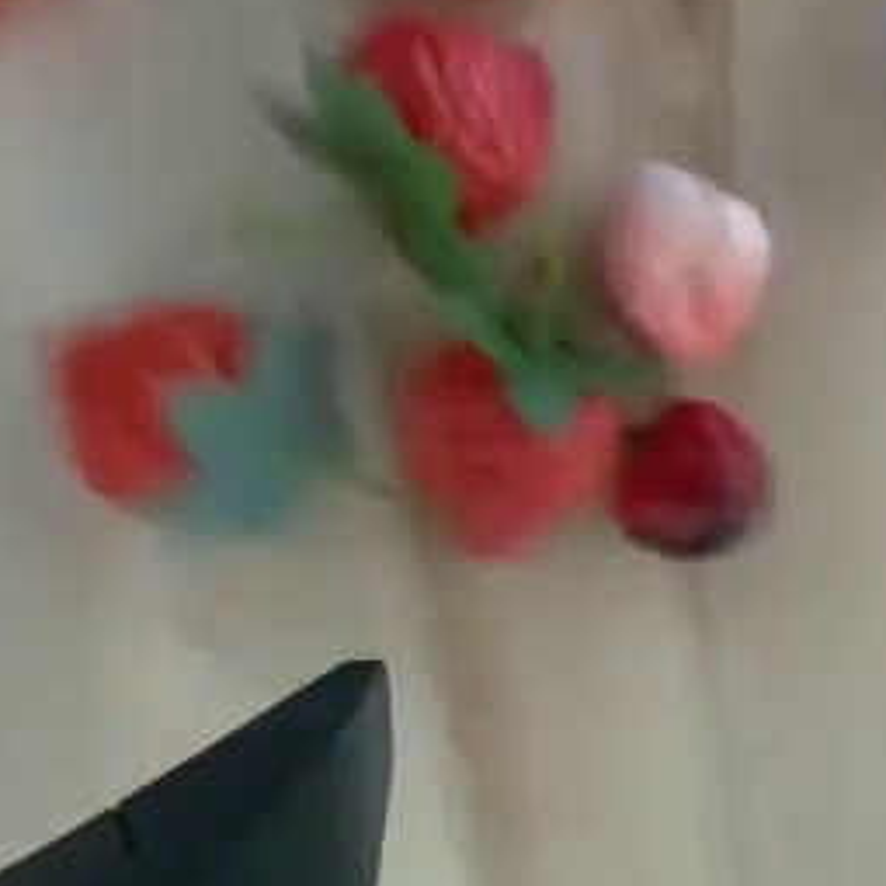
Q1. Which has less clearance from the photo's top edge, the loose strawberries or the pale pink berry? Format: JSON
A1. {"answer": "the pale pink berry"}

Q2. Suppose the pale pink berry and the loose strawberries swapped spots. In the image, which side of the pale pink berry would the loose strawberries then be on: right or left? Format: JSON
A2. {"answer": "right"}

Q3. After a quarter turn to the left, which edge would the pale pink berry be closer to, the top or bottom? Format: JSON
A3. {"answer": "top"}

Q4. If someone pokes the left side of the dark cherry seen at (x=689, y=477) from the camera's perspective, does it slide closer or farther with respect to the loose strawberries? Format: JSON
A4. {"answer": "farther"}

